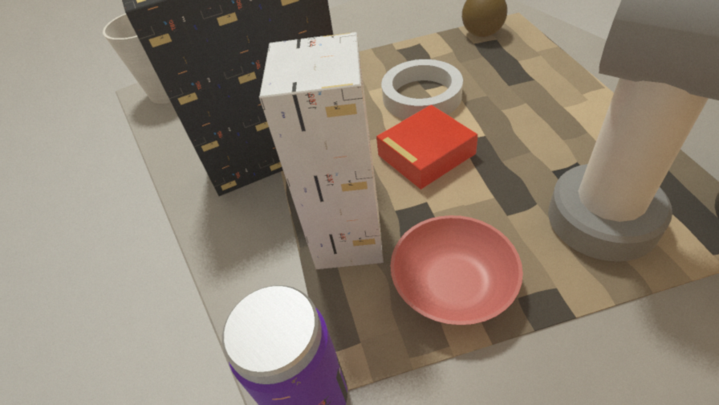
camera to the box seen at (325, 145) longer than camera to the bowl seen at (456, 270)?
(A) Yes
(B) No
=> B
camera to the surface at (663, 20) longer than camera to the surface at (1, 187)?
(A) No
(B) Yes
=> A
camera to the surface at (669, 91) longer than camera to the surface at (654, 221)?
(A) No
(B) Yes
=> A
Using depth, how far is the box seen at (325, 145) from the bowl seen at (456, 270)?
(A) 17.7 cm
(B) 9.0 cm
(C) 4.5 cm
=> A
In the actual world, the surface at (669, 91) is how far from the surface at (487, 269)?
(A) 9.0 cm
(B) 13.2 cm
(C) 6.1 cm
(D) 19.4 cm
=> D
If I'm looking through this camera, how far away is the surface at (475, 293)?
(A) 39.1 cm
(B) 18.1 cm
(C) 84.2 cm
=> A
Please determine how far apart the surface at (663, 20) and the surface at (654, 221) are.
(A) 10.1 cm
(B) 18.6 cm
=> B
